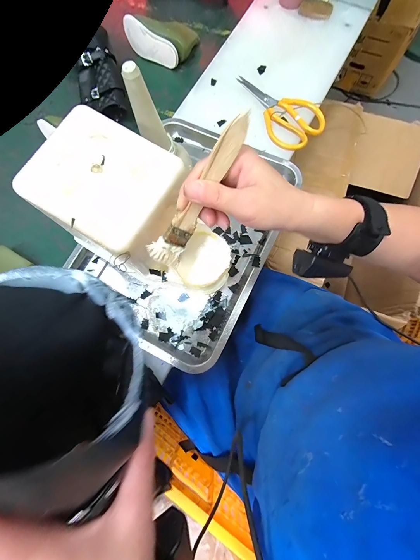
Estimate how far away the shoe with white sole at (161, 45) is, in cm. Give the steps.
Edge pixels: (124, 16), (197, 45)
Physical span across the view ≈ 18.0 cm
Span in the image = √((197 − 124)² + (45 − 16)²) = 79 px
Focal length ≈ 240 px
Distance = focal length × physical span / span in the image = 240 × 18.0 / 79 = 54.7 cm
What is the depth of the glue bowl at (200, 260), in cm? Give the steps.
Edge pixels: (219, 236), (189, 288)
Physical span across the view ≈ 9.4 cm
Span in the image = √((219 − 189)² + (288 − 236)²) = 60 px
Distance = focal length × physical span / span in the image = 240 × 9.4 / 60 = 37.6 cm
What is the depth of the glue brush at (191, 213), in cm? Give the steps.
Edge pixels: (249, 113), (152, 259)
Physical span across the view ≈ 15.0 cm
Span in the image = √((249 − 152)² + (259 − 113)²) = 175 px
Distance = focal length × physical span / span in the image = 240 × 15.0 / 175 = 20.6 cm
